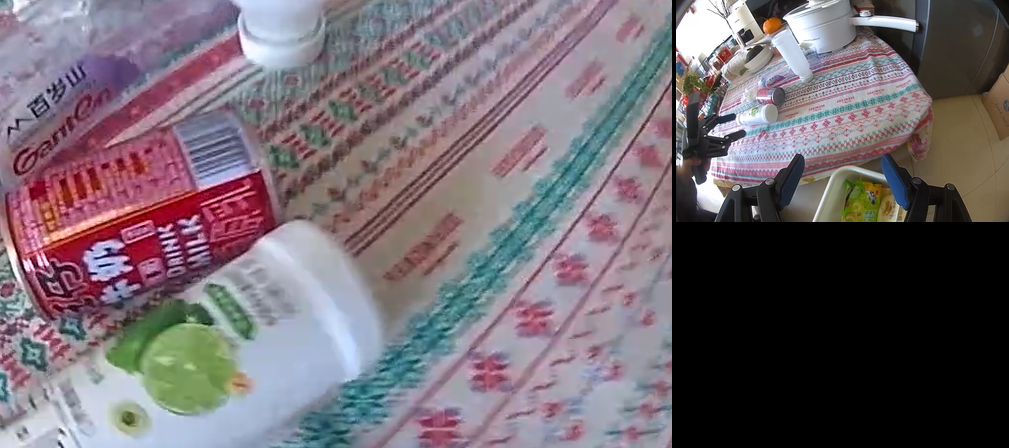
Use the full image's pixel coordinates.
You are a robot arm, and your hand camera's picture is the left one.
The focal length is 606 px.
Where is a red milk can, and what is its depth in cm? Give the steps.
Pixel: (140, 217)
Opposite edges: (12, 266), (267, 169)
Apparent size = sqrt((267 - 12)^2 + (266 - 169)^2) = 273 px
Physical size ≈ 7.9 cm
Distance = focal length * physical size / apparent size = 606 * 7.9 / 273 = 17.5 cm
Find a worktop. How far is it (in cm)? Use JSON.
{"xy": [474, 159], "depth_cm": 21.9}
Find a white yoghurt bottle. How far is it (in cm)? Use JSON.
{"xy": [179, 374], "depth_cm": 14.1}
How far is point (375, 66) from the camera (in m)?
0.244
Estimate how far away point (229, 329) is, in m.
0.146
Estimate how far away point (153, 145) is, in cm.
17.2
